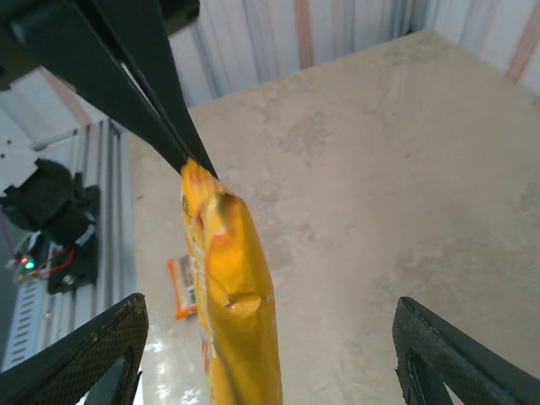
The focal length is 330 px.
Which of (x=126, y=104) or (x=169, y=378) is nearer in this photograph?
(x=126, y=104)

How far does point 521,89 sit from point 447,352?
2.217 feet

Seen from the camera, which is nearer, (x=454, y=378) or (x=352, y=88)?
(x=454, y=378)

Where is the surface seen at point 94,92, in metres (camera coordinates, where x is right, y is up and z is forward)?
(-0.057, 0.036, 0.109)

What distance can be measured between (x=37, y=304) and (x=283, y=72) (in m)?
0.666

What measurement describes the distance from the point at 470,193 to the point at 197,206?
18.28 inches

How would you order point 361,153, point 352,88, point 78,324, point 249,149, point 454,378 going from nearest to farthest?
point 454,378 < point 78,324 < point 361,153 < point 249,149 < point 352,88

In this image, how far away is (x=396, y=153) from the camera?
52.6cm

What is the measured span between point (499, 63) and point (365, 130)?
288 millimetres

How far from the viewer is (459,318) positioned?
1.178ft

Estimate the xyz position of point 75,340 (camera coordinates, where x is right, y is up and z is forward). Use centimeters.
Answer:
(-3.9, -2.8, 6.6)

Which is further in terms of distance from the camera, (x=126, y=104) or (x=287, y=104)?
(x=287, y=104)

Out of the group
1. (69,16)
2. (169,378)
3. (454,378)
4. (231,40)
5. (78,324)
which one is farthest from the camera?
(231,40)

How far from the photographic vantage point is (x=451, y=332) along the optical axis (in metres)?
0.073

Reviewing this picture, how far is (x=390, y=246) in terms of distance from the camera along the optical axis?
427 millimetres

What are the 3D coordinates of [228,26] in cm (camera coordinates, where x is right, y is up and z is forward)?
(-8.2, 35.9, 68.1)

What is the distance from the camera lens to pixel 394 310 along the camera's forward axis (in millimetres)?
376

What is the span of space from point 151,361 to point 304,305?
19.2cm

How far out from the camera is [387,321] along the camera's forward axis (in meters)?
0.371

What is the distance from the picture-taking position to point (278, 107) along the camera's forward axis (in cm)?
65.5

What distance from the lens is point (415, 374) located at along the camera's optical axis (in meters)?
0.081

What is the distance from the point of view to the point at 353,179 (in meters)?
0.508

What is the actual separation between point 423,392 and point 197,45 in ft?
2.420
